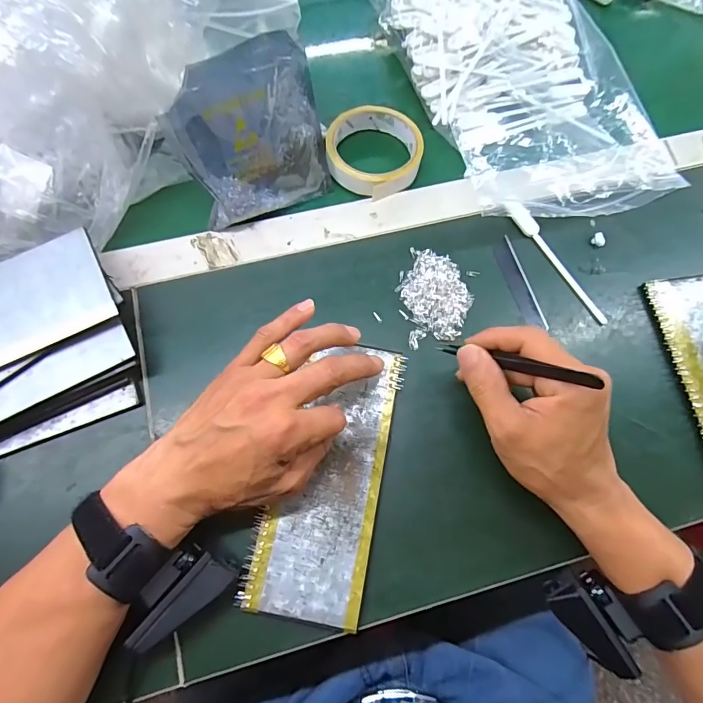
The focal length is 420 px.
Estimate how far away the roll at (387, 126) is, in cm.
40.7
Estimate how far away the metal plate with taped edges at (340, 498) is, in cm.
31.9
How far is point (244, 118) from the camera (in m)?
0.316
